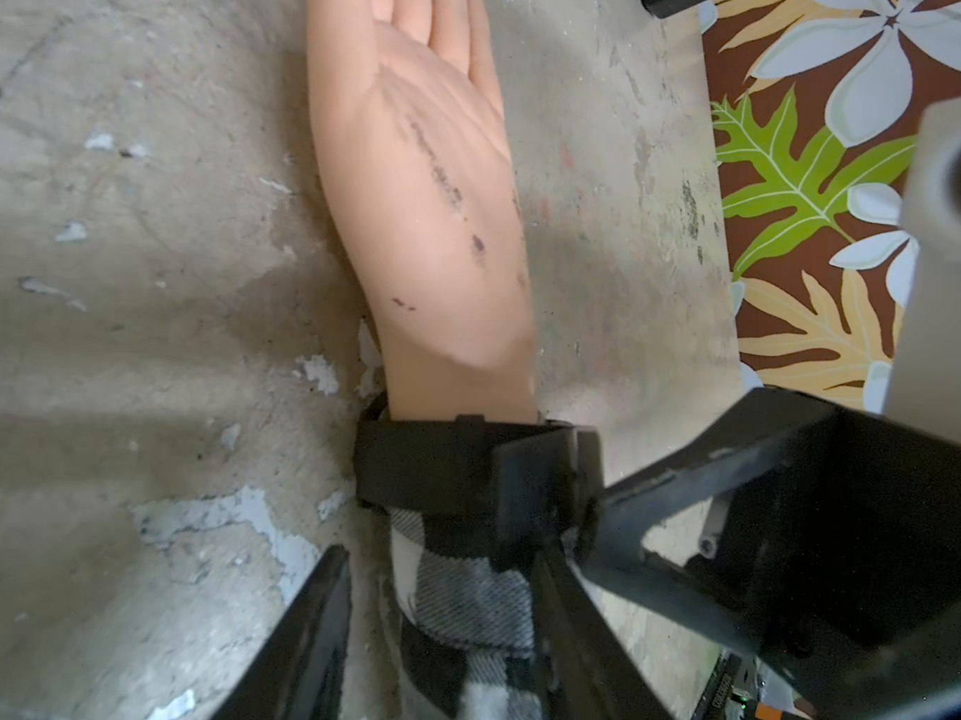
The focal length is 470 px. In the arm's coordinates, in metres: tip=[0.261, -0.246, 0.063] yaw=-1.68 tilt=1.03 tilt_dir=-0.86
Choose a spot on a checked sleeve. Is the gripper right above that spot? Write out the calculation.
Checked sleeve: pixel (469, 607)
Spot straight below the gripper: (302, 532)
Error right in the image ~ 0.018 m
Error up in the image ~ -0.012 m
Image right, in the arm's axes = (cos(yaw), sin(yaw)) = (cos(-1.68), sin(-1.68)) = (-0.109, -0.994)
Image up, in the arm's axes = (-sin(yaw), cos(yaw)) = (0.994, -0.109)
Move = error right * image right + error up * image up = 0.018 * (-0.109, -0.994) + (-0.012) * (0.994, -0.109) = (-0.014, -0.017) m
New position = tip + move = (0.261, -0.246) + (-0.014, -0.017) = (0.247, -0.263) m
Distance to move = sqrt((-0.014)**2 + (-0.017)**2) = 0.022 m
Lined up (within 0.02 m)? 0.022 >= 0.02, so no
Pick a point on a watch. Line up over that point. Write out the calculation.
Watch: pixel (427, 470)
Spot straight below the gripper: (302, 532)
Error right in the image ~ 0.010 m
Error up in the image ~ 0.017 m
Image right, in the arm's axes = (cos(yaw), sin(yaw)) = (cos(-1.68), sin(-1.68)) = (-0.109, -0.994)
Image up, in the arm's axes = (-sin(yaw), cos(yaw)) = (0.994, -0.109)
Move = error right * image right + error up * image up = 0.010 * (-0.109, -0.994) + 0.017 * (0.994, -0.109) = (0.016, -0.012) m
New position = tip + move = (0.261, -0.246) + (0.016, -0.012) = (0.277, -0.258) m
Distance to move = sqrt(0.016**2 + (-0.012)**2) = 0.02000 m
Lined up already (within 0.02 m)? 0.02000 >= 0.02, so no
